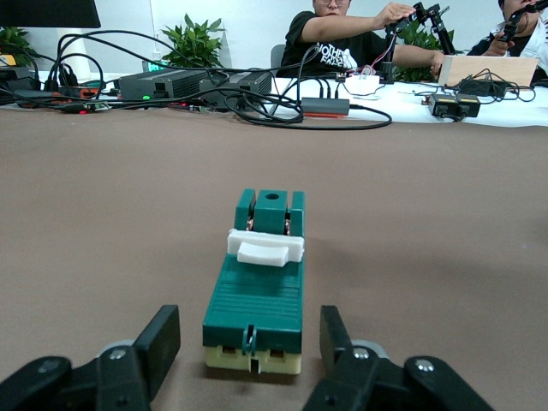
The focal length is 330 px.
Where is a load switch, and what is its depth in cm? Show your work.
Location: (257, 287)
Edges: (217, 279), (303, 283)
Size in the image = sqrt((303 - 217)^2 + (283 - 279)^2) = 86 px
True size ≈ 4.2 cm
Distance = focal length * true size / size in the image = 330 * 4.2 / 86 = 16.1 cm
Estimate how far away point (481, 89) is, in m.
0.929
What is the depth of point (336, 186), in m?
0.343
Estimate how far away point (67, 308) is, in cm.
18.6
